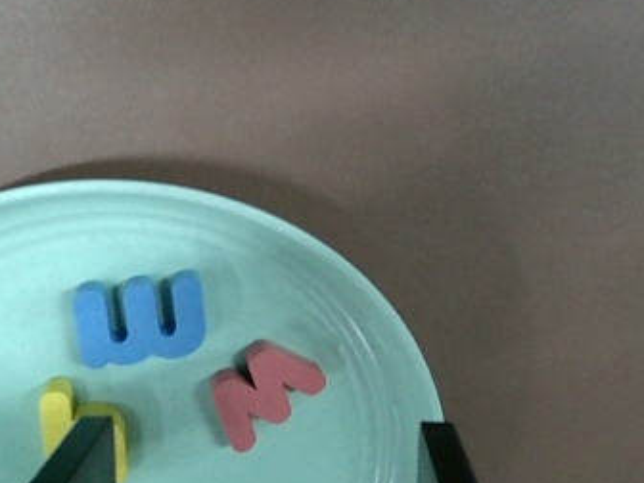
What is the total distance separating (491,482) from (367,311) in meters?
0.10

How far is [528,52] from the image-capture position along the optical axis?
225 mm

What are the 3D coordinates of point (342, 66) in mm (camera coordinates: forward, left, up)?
(215, -6, 52)

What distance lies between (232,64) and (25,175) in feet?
0.22

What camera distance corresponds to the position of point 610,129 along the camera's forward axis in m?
0.24

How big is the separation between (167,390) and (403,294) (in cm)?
8.0

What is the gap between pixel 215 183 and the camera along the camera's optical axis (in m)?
0.22

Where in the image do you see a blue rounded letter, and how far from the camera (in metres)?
[140, 319], 0.215 metres

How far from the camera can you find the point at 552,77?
0.23 metres

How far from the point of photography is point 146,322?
0.21 meters

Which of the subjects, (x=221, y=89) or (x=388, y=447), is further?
(x=388, y=447)

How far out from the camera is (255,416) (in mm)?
242

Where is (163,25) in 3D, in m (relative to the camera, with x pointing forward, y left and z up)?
(0.203, 0.044, 0.060)

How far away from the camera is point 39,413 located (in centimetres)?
22.8

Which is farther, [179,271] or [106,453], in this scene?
[179,271]

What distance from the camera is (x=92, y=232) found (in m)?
0.21

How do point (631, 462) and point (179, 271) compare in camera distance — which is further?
point (631, 462)

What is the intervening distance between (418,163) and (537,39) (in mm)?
53
